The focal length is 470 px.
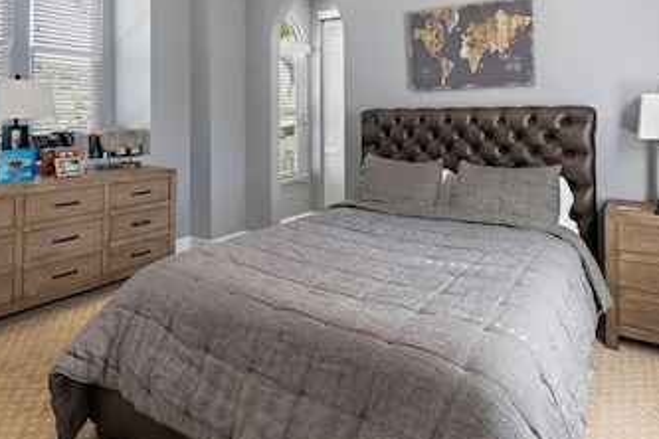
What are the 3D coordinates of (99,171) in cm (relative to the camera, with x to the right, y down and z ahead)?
(-180, -42, 382)

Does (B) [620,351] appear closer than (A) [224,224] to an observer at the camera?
Yes

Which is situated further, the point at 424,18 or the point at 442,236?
the point at 424,18

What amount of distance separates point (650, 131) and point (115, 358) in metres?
2.78

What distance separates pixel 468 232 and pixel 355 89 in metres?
1.94

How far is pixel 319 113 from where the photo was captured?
5682 mm

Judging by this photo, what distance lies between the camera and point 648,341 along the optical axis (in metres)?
2.53

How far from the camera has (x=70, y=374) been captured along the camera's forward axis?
5.90 ft

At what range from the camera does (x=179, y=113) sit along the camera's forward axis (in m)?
4.42

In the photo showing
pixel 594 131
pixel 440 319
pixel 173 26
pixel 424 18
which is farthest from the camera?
pixel 173 26

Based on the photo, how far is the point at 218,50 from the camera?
4.34 m

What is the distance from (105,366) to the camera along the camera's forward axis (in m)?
1.79

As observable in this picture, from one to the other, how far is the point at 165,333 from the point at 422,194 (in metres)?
1.89

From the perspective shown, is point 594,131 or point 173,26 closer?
point 594,131

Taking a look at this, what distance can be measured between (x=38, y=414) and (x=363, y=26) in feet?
10.8

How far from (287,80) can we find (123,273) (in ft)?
9.19

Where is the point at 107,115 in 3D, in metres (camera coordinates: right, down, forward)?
(-2.03, -0.99, 4.38)

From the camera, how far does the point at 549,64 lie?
3.01m

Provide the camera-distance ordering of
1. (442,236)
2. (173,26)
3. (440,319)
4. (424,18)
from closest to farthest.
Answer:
(440,319) < (442,236) < (424,18) < (173,26)

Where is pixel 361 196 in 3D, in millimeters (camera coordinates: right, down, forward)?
(238, -187, 3341)

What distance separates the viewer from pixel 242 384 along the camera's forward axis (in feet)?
4.87

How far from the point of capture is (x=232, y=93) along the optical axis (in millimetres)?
4551

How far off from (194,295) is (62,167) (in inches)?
91.0
